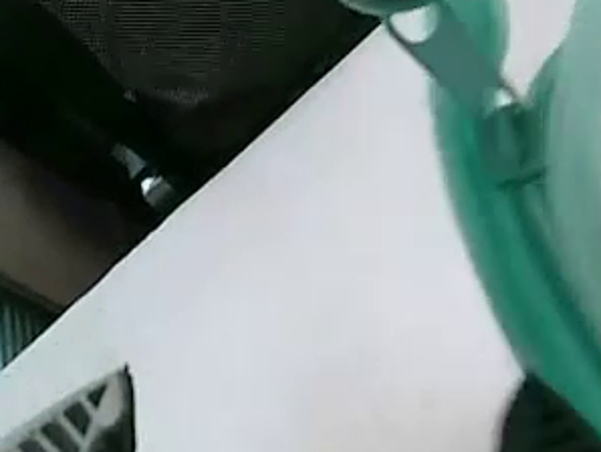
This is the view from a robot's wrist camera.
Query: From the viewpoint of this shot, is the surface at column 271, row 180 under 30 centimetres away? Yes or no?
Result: no
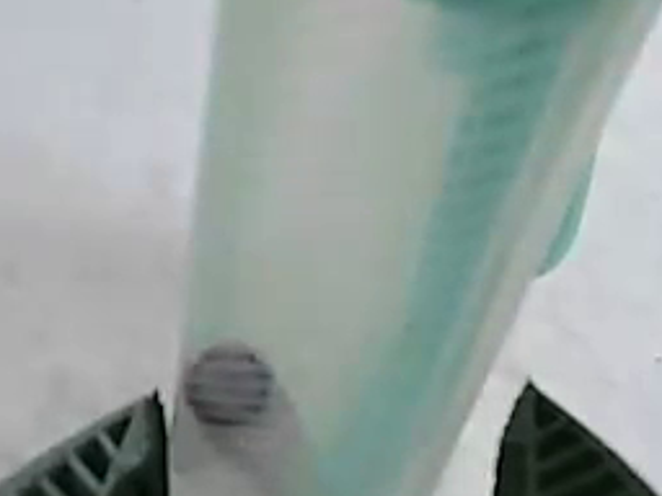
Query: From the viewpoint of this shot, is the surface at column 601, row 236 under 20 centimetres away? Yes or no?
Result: no
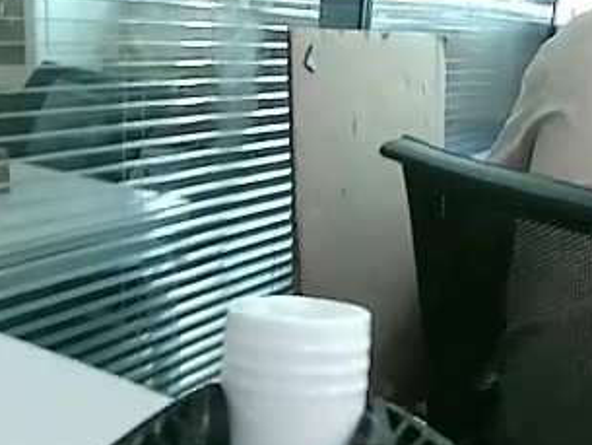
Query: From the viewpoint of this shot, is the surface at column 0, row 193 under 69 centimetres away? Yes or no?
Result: no
